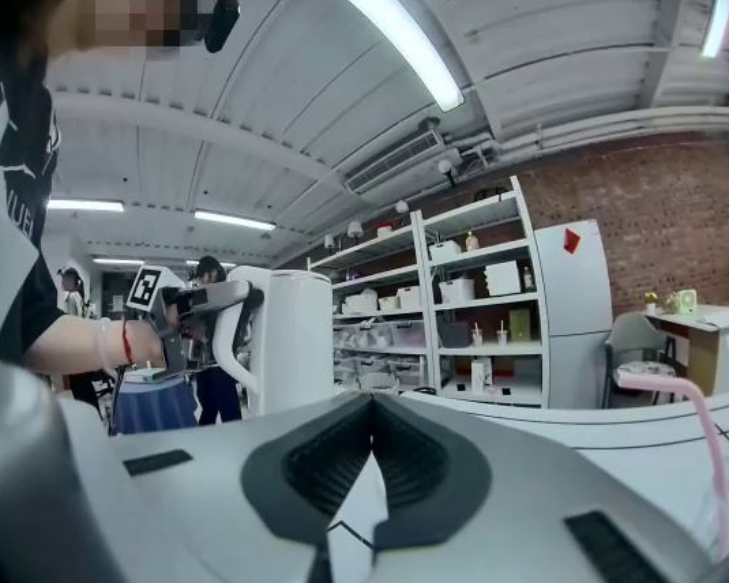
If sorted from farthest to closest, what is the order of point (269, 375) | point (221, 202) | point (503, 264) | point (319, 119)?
1. point (221, 202)
2. point (319, 119)
3. point (503, 264)
4. point (269, 375)

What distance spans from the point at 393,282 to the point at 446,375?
51.70 inches

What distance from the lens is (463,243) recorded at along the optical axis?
2.166 meters

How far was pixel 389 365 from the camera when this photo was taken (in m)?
2.097

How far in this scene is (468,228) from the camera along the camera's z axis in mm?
2042

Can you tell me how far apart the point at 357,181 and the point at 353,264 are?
1.232 metres

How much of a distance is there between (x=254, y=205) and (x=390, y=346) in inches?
113.27

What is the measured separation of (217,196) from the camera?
2.468m

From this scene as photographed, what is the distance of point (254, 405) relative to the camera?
24.6cm

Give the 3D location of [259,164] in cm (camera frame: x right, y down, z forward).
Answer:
(-123.9, -149.3, 206.1)

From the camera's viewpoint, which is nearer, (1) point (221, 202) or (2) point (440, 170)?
(2) point (440, 170)

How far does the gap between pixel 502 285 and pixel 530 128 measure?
75.48 inches

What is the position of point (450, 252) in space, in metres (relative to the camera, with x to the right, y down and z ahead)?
(0.769, -0.352, 1.746)

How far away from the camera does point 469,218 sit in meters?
1.791

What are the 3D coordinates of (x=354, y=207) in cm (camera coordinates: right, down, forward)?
(-16.5, -140.2, 330.1)

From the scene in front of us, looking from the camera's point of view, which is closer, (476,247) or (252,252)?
(476,247)

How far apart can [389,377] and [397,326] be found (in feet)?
1.779

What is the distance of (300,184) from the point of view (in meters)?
2.587

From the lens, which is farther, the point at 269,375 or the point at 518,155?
the point at 518,155

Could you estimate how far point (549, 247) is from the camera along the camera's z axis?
1177 mm

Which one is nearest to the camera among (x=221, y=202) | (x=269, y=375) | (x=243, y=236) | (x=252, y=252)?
(x=269, y=375)

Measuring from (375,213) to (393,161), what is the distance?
0.994 m

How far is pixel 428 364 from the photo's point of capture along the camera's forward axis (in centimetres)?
179.3
